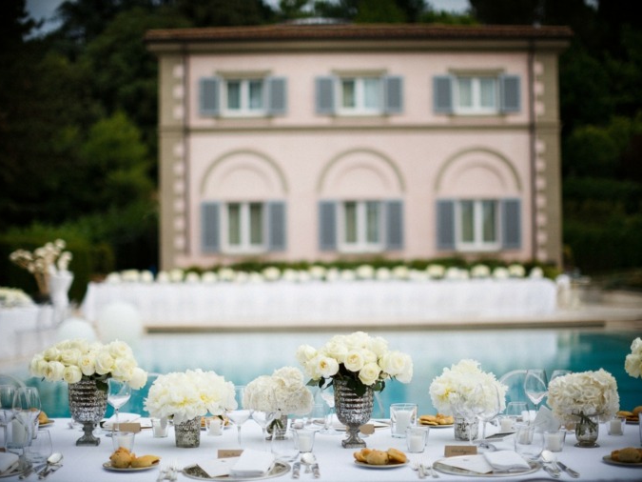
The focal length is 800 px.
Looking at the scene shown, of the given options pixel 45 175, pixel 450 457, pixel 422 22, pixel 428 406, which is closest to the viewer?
pixel 450 457

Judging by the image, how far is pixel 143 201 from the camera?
2907cm

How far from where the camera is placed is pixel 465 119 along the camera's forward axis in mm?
18931

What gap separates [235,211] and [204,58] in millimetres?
3732

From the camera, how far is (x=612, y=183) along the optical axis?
28261 mm

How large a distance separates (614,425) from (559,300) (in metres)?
13.3

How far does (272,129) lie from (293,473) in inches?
640

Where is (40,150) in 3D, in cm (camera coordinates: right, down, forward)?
(-829, -266, 2360)

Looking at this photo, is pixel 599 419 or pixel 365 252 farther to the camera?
pixel 365 252

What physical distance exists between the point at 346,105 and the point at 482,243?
4633mm

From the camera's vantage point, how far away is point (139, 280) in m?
15.1

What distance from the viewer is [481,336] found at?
13170 millimetres

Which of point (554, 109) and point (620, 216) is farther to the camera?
point (620, 216)

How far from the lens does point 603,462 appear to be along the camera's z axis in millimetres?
3139

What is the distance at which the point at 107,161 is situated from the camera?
1143 inches

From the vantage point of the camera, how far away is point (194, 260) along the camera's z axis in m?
18.6

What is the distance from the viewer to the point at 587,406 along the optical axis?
133 inches

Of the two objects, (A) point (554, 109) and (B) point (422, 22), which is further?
(B) point (422, 22)

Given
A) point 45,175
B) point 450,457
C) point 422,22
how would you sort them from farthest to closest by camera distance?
point 422,22
point 45,175
point 450,457

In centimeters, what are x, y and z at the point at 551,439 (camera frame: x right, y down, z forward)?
(94, 81, 324)

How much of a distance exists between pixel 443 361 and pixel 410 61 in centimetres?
1053

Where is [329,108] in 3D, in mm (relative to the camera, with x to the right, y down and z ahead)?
(202, -3134, 18812)

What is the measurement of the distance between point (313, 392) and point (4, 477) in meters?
1.37
